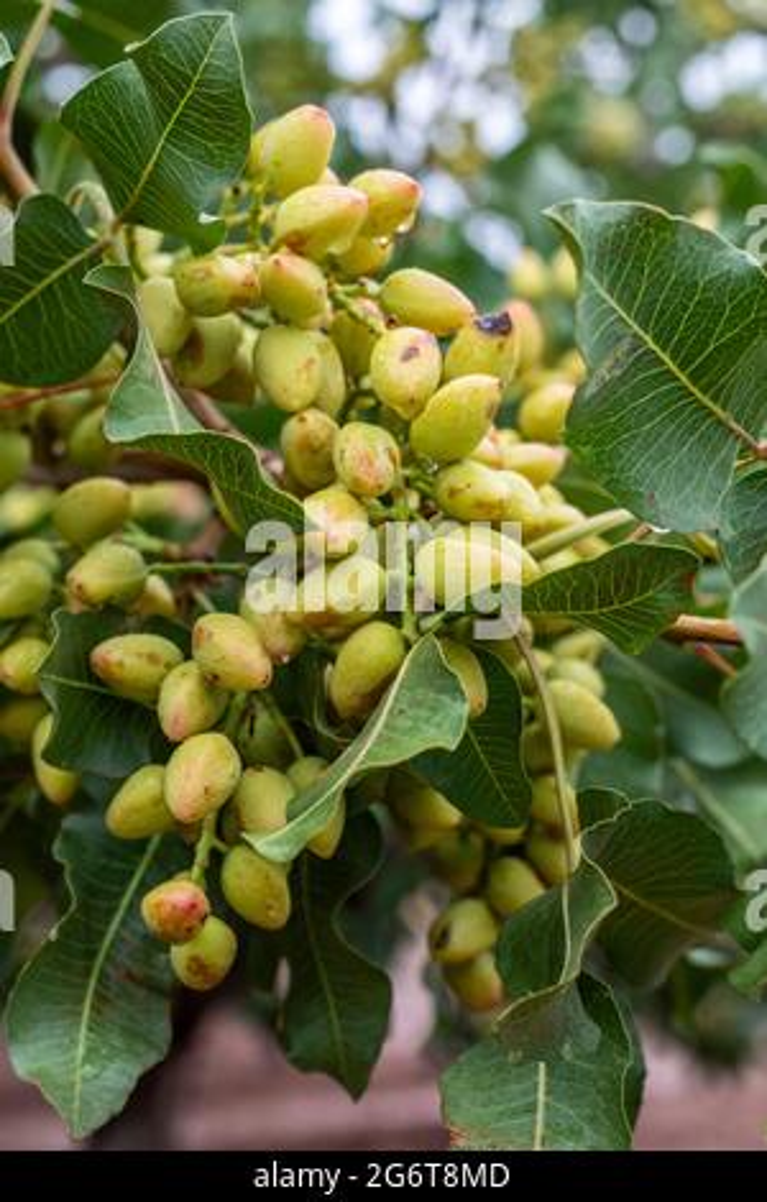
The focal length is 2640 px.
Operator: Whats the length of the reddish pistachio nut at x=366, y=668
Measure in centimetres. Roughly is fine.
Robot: about 2 centimeters
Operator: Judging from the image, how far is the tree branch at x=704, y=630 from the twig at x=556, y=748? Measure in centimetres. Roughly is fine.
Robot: about 4 centimeters
